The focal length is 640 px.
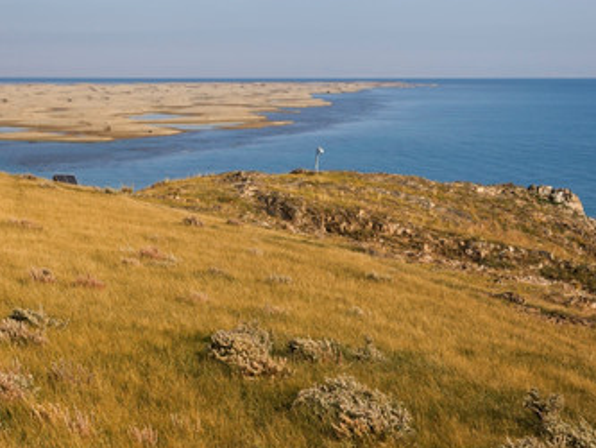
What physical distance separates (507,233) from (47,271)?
29.9 meters

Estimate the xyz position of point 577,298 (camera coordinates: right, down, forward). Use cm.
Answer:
(1014, 268, 2381)

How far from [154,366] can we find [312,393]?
2455 mm

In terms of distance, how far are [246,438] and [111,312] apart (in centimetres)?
544

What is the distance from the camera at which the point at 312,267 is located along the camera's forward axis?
20943 millimetres

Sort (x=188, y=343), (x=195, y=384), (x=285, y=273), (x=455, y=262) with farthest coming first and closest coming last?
1. (x=455, y=262)
2. (x=285, y=273)
3. (x=188, y=343)
4. (x=195, y=384)

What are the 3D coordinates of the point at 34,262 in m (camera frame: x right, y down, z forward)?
(-6.44, 0.94, 15.54)

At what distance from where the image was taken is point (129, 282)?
1499cm

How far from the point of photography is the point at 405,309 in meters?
16.5

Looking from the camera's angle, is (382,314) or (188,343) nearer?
(188,343)

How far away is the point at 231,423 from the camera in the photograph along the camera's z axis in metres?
7.84

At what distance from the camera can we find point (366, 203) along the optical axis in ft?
126

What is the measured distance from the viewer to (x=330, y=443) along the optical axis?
7553mm

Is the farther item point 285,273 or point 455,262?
point 455,262

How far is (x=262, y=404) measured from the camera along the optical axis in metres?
8.53

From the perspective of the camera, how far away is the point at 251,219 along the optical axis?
34.2m

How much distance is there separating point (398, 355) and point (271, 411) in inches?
152

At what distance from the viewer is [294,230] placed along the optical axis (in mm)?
33557

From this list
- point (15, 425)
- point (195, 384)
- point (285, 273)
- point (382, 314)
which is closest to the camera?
point (15, 425)

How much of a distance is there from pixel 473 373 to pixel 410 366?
1.02 m

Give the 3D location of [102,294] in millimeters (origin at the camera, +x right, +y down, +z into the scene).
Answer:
(-4087, 1476, 13376)

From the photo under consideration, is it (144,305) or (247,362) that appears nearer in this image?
(247,362)

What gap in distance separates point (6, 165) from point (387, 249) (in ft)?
188
